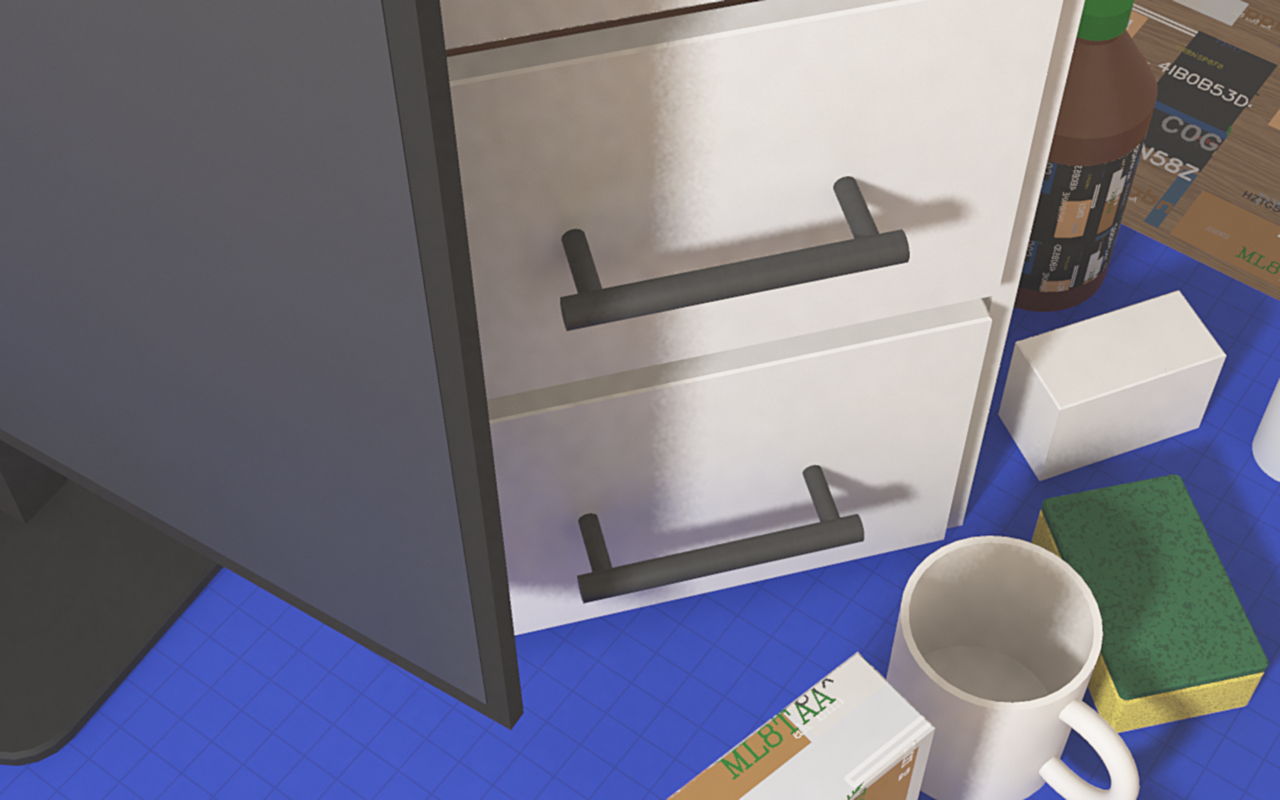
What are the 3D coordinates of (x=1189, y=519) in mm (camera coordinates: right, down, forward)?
(229, 50, 797)

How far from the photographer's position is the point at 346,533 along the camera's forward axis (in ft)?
2.02

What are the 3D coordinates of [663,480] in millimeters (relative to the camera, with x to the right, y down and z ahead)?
(9, 31, 730)

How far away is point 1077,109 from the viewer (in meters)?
0.81

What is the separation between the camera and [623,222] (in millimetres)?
608

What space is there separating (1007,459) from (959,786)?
0.17m

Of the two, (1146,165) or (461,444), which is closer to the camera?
(461,444)

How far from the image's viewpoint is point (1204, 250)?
6.224 feet

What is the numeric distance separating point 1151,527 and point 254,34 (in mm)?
485

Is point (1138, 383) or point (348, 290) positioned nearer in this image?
point (348, 290)

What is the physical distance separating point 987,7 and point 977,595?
0.28m

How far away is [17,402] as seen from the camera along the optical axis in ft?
2.29

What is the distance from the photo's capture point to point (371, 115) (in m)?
0.44

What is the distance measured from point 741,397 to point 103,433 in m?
0.23

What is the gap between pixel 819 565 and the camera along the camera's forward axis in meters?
0.81

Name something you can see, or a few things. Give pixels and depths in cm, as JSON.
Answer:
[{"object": "box", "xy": [1109, 384], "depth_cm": 81.5}]

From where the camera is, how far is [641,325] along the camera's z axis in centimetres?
65.2

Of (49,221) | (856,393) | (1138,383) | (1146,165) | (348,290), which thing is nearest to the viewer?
(348,290)
